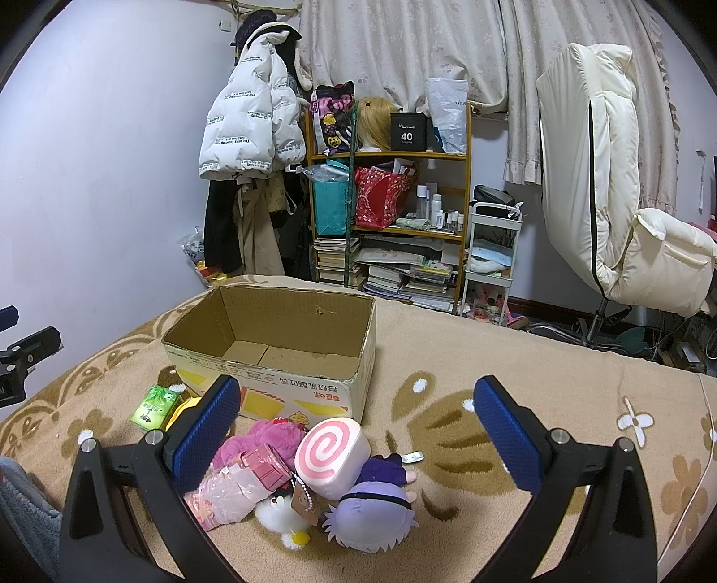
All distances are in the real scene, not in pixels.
### If I drew a straight line from the point at (517, 154) to the point at (406, 358), how long would it be? A rough figure will do. Spell it out.
Ninety-nine centimetres

### is the camera less than 92 centimetres away from the empty box
Yes

